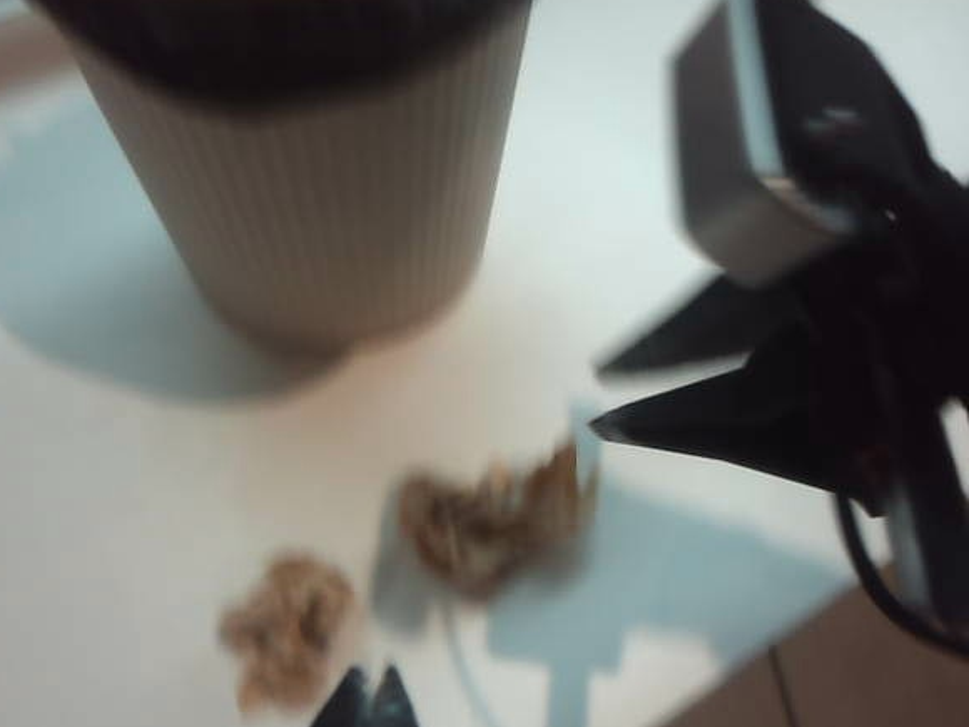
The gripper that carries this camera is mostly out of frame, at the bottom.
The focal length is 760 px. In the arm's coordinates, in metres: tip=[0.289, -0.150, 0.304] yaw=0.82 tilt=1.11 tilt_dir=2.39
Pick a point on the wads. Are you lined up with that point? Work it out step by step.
Wads: pixel (288, 622)
Going straight down, the gripper lands: below the picture
Gap right in the picture ≈ -0.059 m
Gap up in the picture ≈ 0.083 m
Picture right, in the arm's axes = (cos(yaw), sin(yaw)) = (cos(0.82), sin(0.82)) = (0.682, 0.731)
Picture up, in the arm's axes = (-sin(yaw), cos(yaw)) = (-0.731, 0.682)
Move = gap right × picture right + gap up × picture up = -0.059 × (0.682, 0.731) + 0.083 × (-0.731, 0.682) = (-0.101, 0.013) m
Goal = tip + move = (0.289, -0.150) + (-0.101, 0.013) = (0.188, -0.137) m
Distance to move = √((-0.101)² + 0.013²) = 0.102 m
Lined up (within 0.02 m)? 0.102 ≥ 0.02, so no
